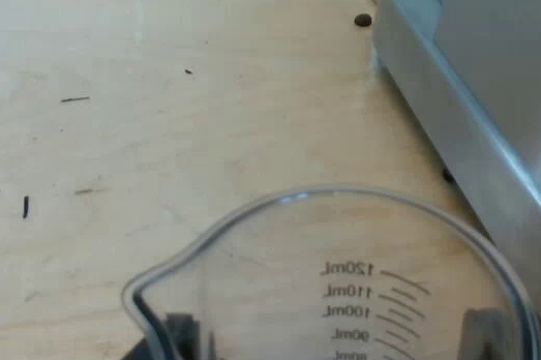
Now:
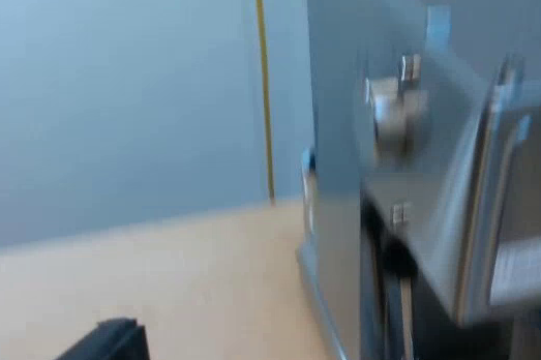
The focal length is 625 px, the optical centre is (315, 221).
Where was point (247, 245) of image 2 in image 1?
[262, 4]
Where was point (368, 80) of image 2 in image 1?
out of view
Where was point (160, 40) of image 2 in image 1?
out of view
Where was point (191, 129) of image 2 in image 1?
out of view
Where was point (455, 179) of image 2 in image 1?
out of view
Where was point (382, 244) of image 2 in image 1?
out of view
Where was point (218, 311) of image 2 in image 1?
[213, 104]
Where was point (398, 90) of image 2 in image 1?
out of view
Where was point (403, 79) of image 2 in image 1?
out of view
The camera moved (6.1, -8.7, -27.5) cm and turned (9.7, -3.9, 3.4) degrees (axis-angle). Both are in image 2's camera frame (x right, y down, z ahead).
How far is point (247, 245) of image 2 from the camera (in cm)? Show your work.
Match in image 1: (262, 4)
Lens distortion: small
Without the rotation = (262, 4) rotated by (-9.7, 3.9, -3.4) degrees = (297, 120)
Parallax in y = 120 - 245 = -125 px
Pixels from centre = 120 - 221 = -101 px
Depth = (focal length × move down - pixels from centre × move ahead) / parallax = (625 × (-8.7) - (-101) × (-27.5)) / (-125) = (-5437.5 - 2777.5) / (-125) = -8215 / (-125) = 65.7 cm
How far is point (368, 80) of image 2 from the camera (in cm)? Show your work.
Match in image 1: out of view, so can't triangulate
Depth by eye ≈ 31.8 cm
